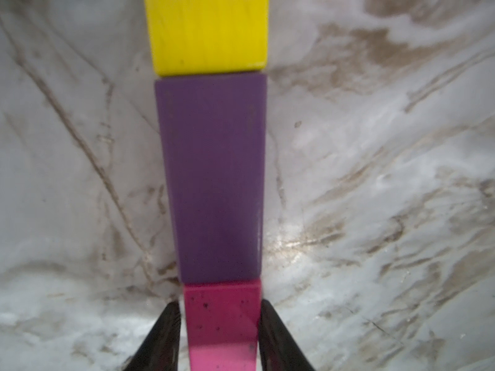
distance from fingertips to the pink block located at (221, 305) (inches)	0.9
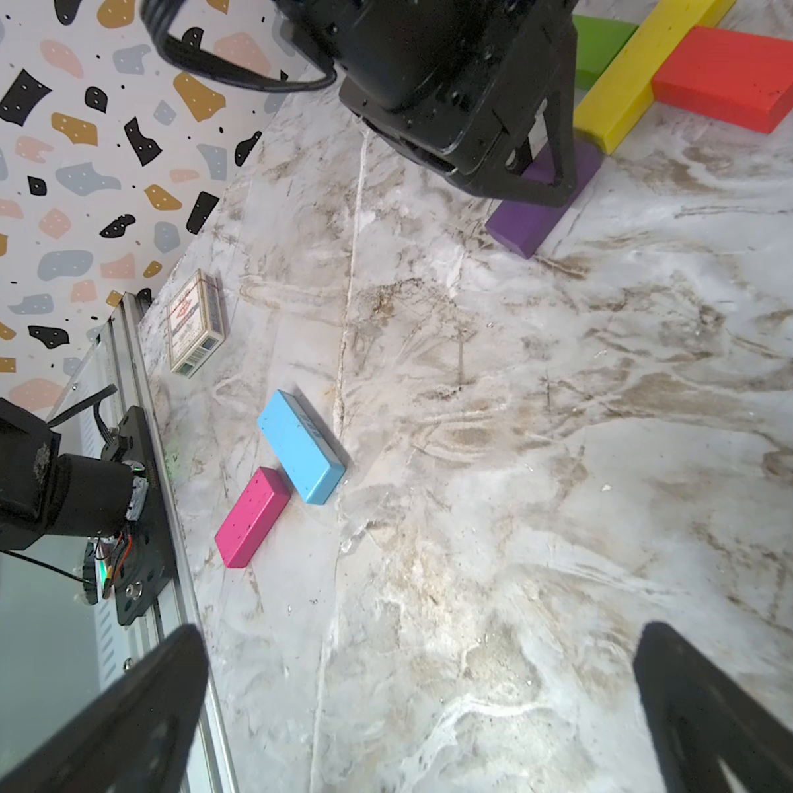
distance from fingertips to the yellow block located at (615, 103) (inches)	10.0
